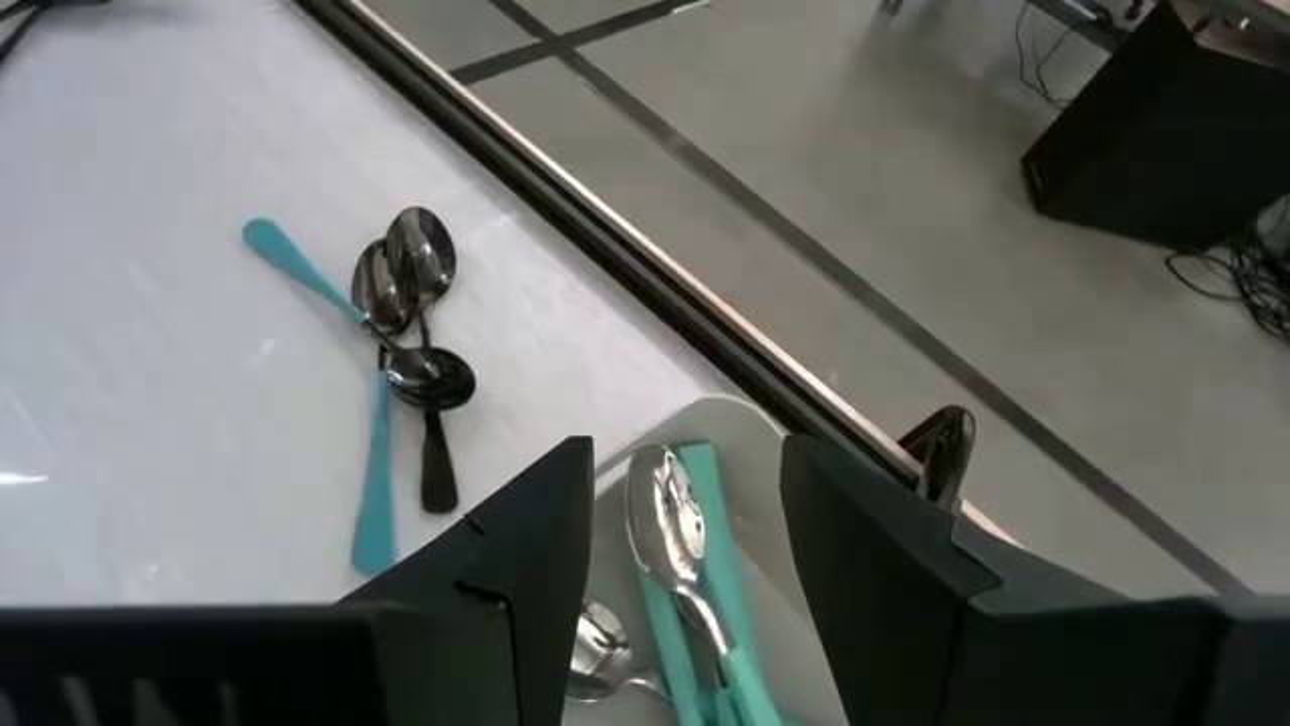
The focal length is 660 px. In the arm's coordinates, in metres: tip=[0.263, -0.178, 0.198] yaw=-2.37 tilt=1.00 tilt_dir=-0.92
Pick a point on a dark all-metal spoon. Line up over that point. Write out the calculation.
Dark all-metal spoon: pixel (418, 249)
Spot straight below the gripper: (586, 682)
Offset right in the image ≈ -0.104 m
Offset up in the image ≈ 0.207 m
Image right, in the arm's axes = (cos(yaw), sin(yaw)) = (cos(-2.37), sin(-2.37)) = (-0.717, -0.697)
Image up, in the arm's axes = (-sin(yaw), cos(yaw)) = (0.697, -0.717)
Move = offset right × image right + offset up × image up = -0.104 × (-0.717, -0.697) + 0.207 × (0.697, -0.717) = (0.219, -0.076) m
Goal = tip + move = (0.263, -0.178) + (0.219, -0.076) = (0.482, -0.254) m
Distance to move = √(0.219² + (-0.076)²) = 0.232 m
Lined up to begin with (within 0.02 m)? 0.232 ≥ 0.02, so no
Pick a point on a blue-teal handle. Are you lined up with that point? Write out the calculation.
Blue-teal handle: pixel (267, 238)
Spot straight below the gripper: (586, 682)
Offset right in the image ≈ -0.186 m
Offset up in the image ≈ 0.213 m
Image right, in the arm's axes = (cos(yaw), sin(yaw)) = (cos(-2.37), sin(-2.37)) = (-0.717, -0.697)
Image up, in the arm's axes = (-sin(yaw), cos(yaw)) = (0.697, -0.717)
Move = offset right × image right + offset up × image up = -0.186 × (-0.717, -0.697) + 0.213 × (0.697, -0.717) = (0.282, -0.023) m
Goal = tip + move = (0.263, -0.178) + (0.282, -0.023) = (0.545, -0.201) m
Distance to move = √(0.282² + (-0.023)²) = 0.283 m
Lined up (within 0.02 m)? 0.283 ≥ 0.02, so no
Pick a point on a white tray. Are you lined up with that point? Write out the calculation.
White tray: pixel (722, 422)
Spot straight below the gripper: (586, 682)
Offset right in the image ≈ 0.047 m
Offset up in the image ≈ 0.093 m
Image right, in the arm's axes = (cos(yaw), sin(yaw)) = (cos(-2.37), sin(-2.37)) = (-0.717, -0.697)
Image up, in the arm's axes = (-sin(yaw), cos(yaw)) = (0.697, -0.717)
Move = offset right × image right + offset up × image up = 0.047 × (-0.717, -0.697) + 0.093 × (0.697, -0.717) = (0.031, -0.099) m
Goal = tip + move = (0.263, -0.178) + (0.031, -0.099) = (0.294, -0.277) m
Distance to move = √(0.031² + (-0.099)²) = 0.104 m
Lined up (within 0.02 m)? 0.104 ≥ 0.02, so no
